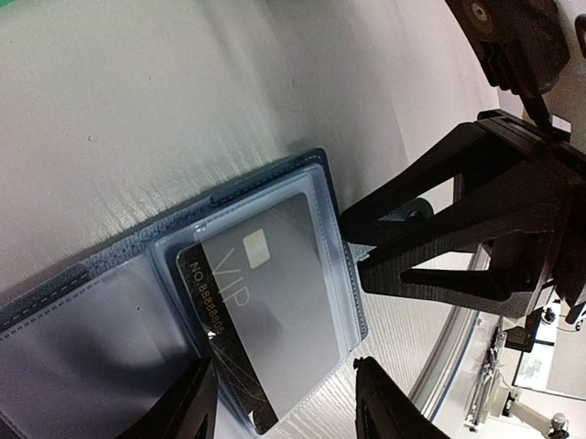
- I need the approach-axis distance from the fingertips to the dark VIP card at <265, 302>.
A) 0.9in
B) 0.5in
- A) 0.9in
